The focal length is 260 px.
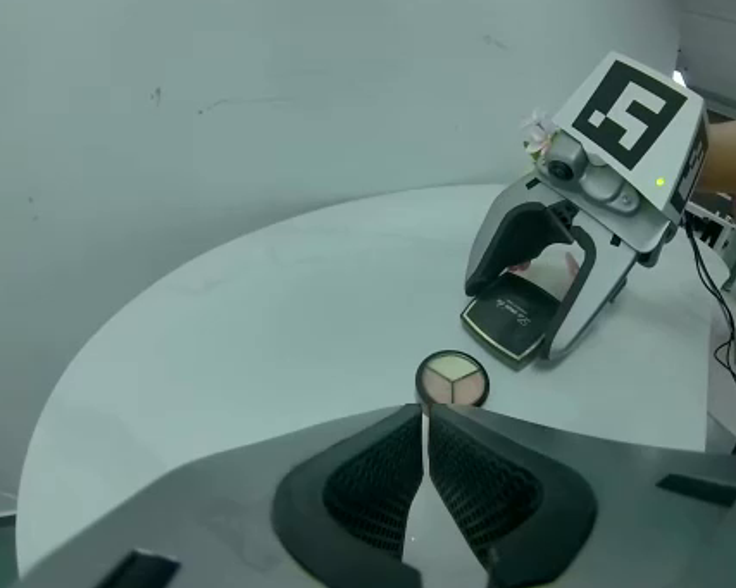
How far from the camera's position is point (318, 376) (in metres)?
0.19

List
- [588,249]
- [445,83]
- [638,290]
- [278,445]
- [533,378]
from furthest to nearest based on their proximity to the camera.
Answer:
[445,83] → [638,290] → [533,378] → [588,249] → [278,445]

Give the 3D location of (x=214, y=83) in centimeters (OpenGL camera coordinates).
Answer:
(-21.6, 27.0, -27.0)

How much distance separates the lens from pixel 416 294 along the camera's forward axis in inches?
9.82

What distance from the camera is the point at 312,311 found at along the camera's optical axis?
24.1cm

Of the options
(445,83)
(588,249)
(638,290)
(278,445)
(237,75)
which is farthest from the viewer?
(445,83)

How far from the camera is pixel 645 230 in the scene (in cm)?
9.7

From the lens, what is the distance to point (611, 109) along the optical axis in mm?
85

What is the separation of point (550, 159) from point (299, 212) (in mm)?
383

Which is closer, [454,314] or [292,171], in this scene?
[454,314]

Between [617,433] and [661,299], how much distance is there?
9.04 inches

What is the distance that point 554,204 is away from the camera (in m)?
0.15

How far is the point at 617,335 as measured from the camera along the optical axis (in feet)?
0.58

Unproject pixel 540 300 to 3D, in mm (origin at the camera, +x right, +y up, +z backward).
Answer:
(135, -7, -177)

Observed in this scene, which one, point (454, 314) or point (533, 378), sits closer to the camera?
point (533, 378)

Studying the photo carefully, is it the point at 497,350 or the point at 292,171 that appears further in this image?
the point at 292,171

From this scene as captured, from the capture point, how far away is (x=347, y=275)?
281 mm

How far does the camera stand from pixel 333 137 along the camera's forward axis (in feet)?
1.24

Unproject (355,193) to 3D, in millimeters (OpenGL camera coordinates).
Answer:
(-25, 178, -450)

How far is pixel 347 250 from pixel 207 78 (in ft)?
0.99

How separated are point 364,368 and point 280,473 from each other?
5.24 inches

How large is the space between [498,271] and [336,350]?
0.15 meters

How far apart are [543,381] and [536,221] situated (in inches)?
4.99
